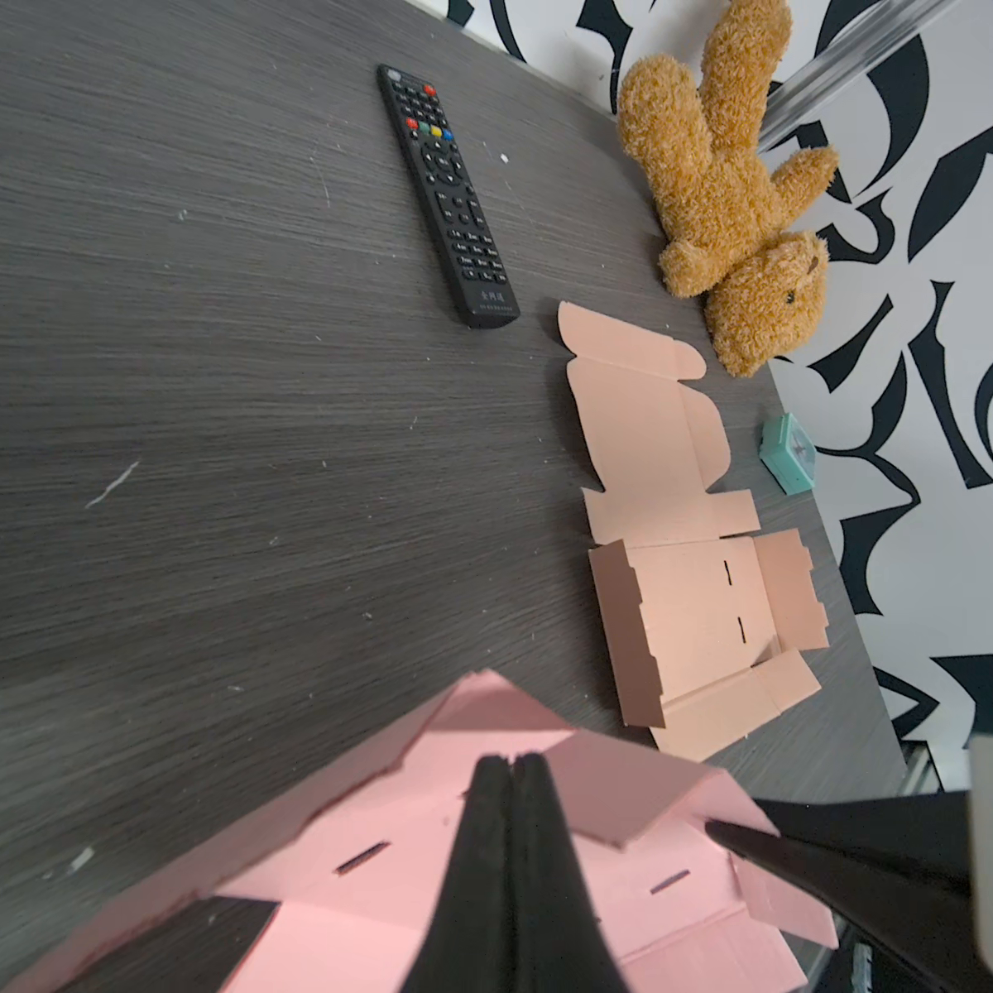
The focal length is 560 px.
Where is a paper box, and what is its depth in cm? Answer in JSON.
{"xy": [714, 611], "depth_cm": 44.7}
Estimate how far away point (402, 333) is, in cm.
32.1
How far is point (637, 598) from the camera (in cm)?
30.8
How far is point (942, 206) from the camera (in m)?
0.601
